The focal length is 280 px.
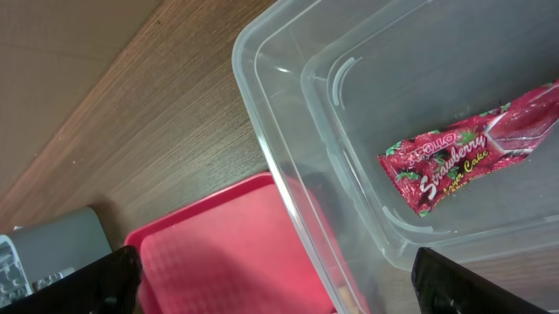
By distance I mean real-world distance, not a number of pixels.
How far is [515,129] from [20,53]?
0.423m

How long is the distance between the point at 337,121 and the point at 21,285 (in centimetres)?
42.1

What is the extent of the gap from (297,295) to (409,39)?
25.0 centimetres

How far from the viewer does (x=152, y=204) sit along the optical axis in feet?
1.194

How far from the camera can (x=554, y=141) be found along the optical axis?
17.7 centimetres

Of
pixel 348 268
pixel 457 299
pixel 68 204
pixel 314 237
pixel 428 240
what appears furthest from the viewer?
pixel 68 204

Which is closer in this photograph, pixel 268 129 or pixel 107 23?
pixel 268 129

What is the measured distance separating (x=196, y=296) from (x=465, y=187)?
31.7cm

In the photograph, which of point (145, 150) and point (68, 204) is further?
point (68, 204)

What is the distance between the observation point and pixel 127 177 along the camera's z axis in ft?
1.242

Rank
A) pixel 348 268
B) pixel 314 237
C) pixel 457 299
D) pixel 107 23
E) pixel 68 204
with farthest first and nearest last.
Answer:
pixel 68 204 > pixel 107 23 > pixel 348 268 > pixel 314 237 > pixel 457 299

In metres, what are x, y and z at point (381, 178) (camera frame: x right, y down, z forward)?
(0.084, 0.018, 0.228)

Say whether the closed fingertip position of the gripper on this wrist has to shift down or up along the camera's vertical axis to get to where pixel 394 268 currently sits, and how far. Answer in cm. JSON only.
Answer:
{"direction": "down", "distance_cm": 5.9}

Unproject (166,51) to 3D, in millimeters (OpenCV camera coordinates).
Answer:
(-123, -117, 315)

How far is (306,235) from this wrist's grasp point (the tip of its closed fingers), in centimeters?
5.7

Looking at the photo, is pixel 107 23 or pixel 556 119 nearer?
pixel 556 119

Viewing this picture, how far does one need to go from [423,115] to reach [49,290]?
8.82 inches

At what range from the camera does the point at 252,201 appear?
0.956 feet

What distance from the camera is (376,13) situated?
0.669ft

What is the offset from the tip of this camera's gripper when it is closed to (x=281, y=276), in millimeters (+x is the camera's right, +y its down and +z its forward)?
(5, 89, 194)

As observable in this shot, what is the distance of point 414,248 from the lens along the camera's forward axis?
8.87 inches

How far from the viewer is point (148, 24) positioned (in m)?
0.317

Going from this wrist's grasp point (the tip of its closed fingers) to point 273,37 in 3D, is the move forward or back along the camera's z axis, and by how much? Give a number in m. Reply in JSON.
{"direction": "forward", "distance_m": 0.065}

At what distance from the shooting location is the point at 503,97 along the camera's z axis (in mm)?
185

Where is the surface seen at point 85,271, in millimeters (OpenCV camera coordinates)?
(-49, 29, 71)

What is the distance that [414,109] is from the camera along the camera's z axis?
0.690ft

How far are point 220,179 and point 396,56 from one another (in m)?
0.205
